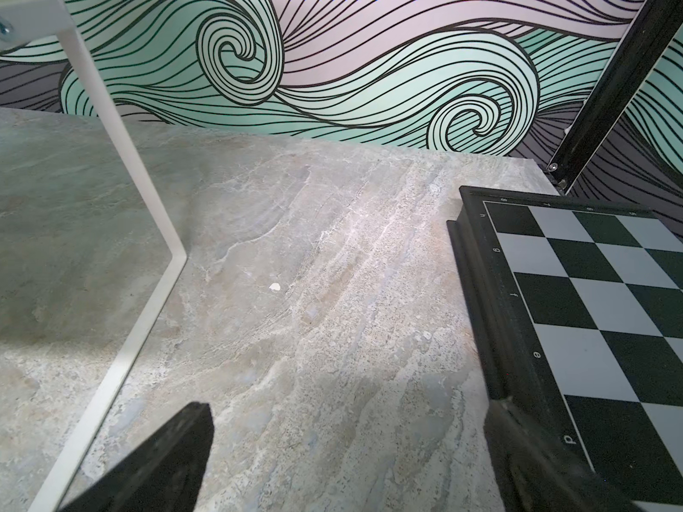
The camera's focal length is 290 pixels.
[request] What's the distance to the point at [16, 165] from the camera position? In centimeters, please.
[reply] Looks like 30.5 cm.
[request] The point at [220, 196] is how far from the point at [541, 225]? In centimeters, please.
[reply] Around 29.7 cm, point to point.
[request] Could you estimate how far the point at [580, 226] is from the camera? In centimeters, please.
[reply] Depth: 23.4 cm.
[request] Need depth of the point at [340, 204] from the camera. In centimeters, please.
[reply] It's 29.9 cm away.
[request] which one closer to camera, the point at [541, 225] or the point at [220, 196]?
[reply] The point at [541, 225] is nearer.
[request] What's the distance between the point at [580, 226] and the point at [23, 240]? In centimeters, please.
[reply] Looks like 46.1 cm.
